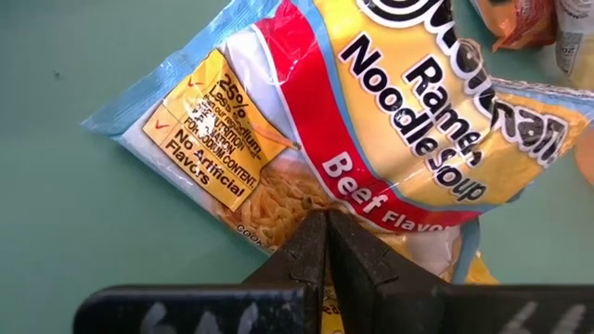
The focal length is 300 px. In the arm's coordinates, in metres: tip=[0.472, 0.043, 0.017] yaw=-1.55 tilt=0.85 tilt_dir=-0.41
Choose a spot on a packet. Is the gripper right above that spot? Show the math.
Packet: pixel (299, 200)
Going straight down, the gripper lands at: (327, 222)
Error right in the image ≈ -0.016 m
Error up in the image ≈ 0.003 m
Image right, in the arm's axes = (cos(yaw), sin(yaw)) = (cos(-1.55), sin(-1.55)) = (0.021, -1.000)
Image up, in the arm's axes = (-sin(yaw), cos(yaw)) = (1.000, 0.021)
Move = error right * image right + error up * image up = -0.016 * (0.021, -1.000) + 0.003 * (1.000, 0.021) = (0.003, 0.016) m
New position = tip + move = (0.472, 0.043) + (0.003, 0.016) = (0.475, 0.059) m
Distance to move = sqrt(0.003^2 + 0.016^2) = 0.016 m
Lined up (within 0.02 m)? 0.016 < 0.02, so yes
